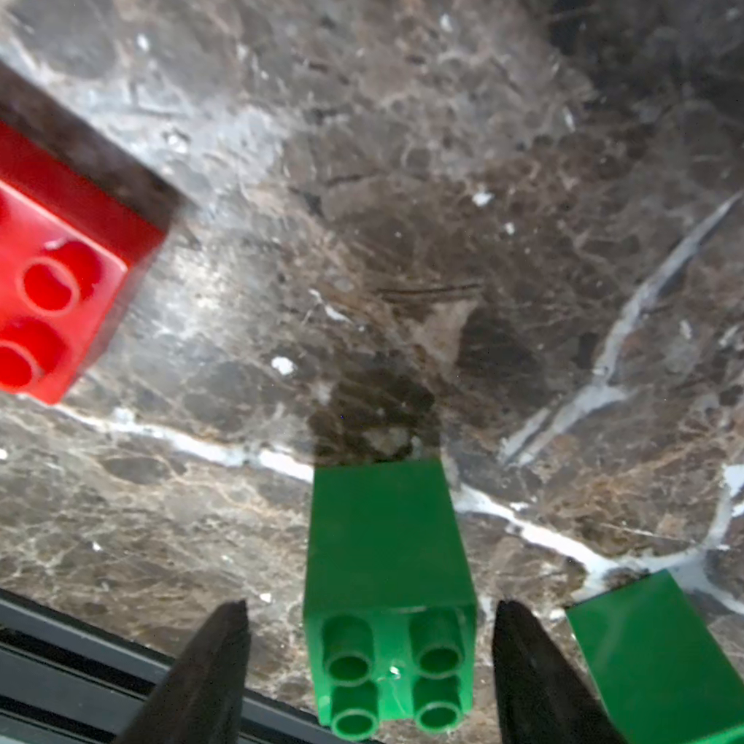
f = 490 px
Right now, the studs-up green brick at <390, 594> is 12 millimetres from the gripper tips.
